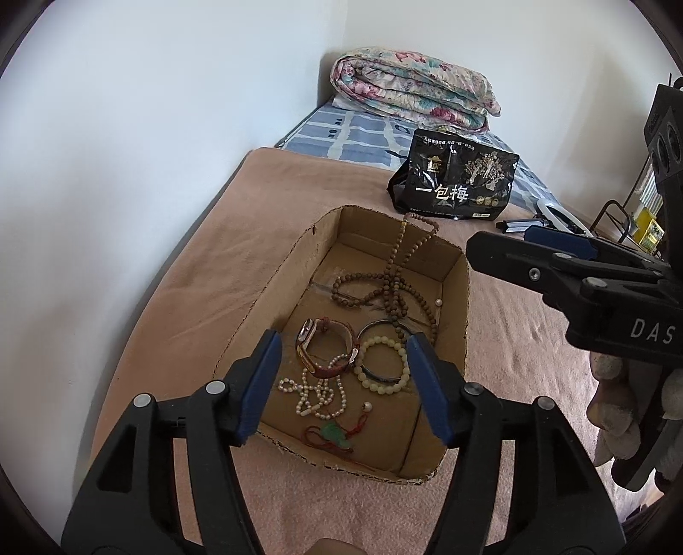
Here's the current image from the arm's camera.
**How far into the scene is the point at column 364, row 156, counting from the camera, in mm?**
Approx. 599mm.

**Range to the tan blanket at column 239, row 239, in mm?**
Approx. 336mm.

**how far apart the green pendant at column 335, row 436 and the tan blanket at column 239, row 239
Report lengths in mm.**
Approx. 268mm.

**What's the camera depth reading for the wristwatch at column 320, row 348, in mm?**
Approx. 246mm.

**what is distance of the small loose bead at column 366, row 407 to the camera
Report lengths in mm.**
Approx. 209mm.

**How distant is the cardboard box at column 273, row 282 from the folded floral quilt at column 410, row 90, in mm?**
Approx. 1033mm.

